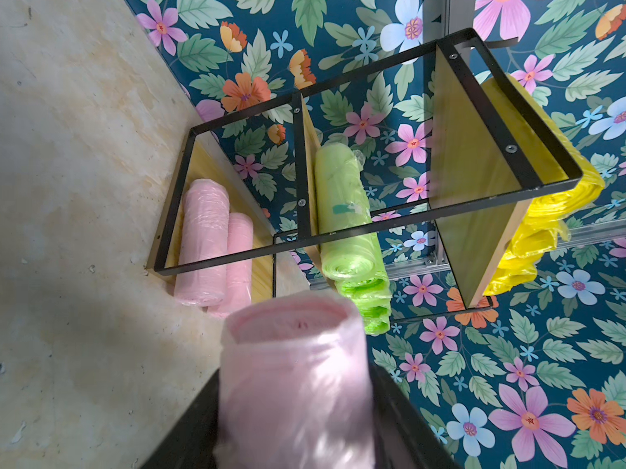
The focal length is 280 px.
- Measure how far the pale pink roll near 207,205 is from the gripper's fingertips. No need to be exact.
- ~11 inches
- Measure how far the light green roll near 349,255 is from the gripper's fingertips. No need to be exact.
- ~6 inches
